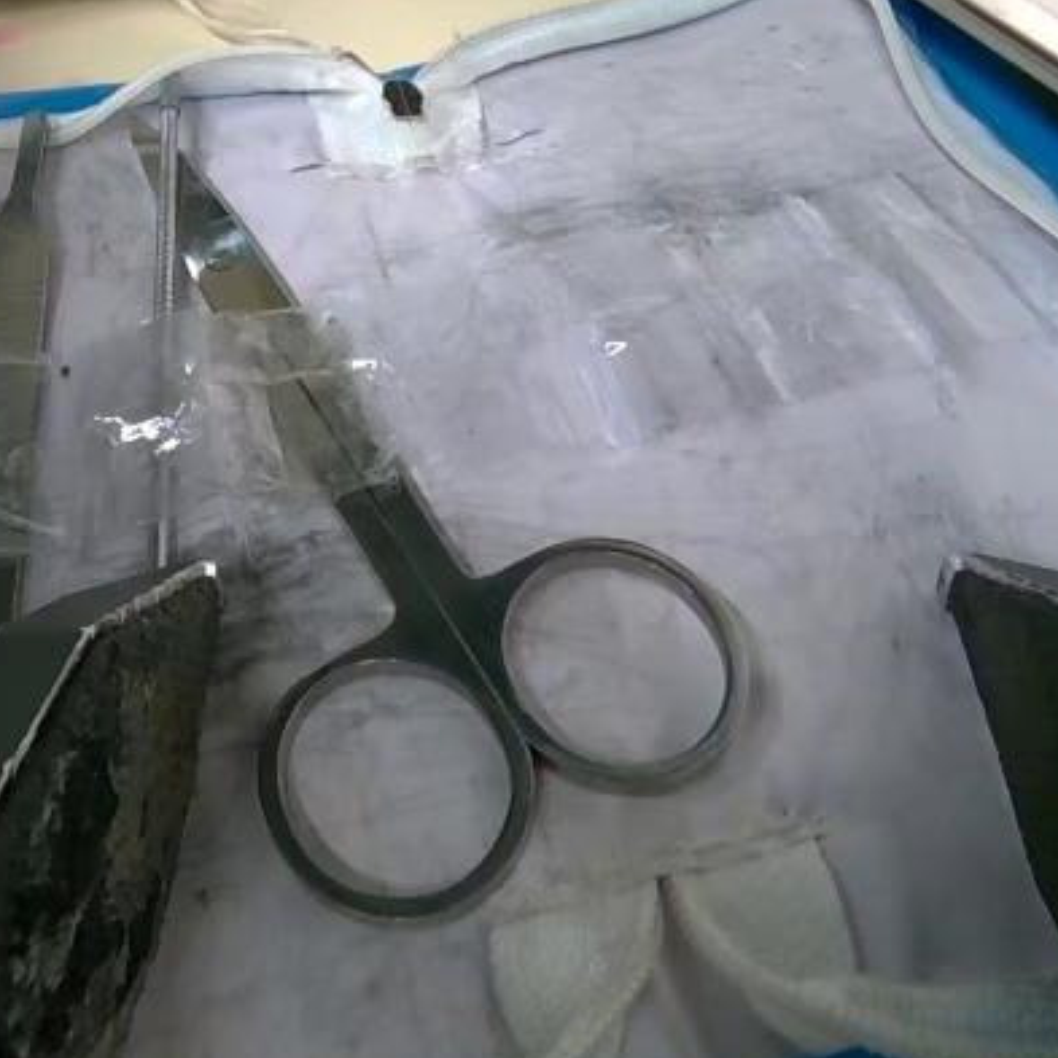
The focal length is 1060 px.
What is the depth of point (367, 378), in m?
0.13
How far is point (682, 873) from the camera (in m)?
0.09
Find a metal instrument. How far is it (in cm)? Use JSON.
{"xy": [448, 628], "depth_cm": 10.5}
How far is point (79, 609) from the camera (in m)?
0.08
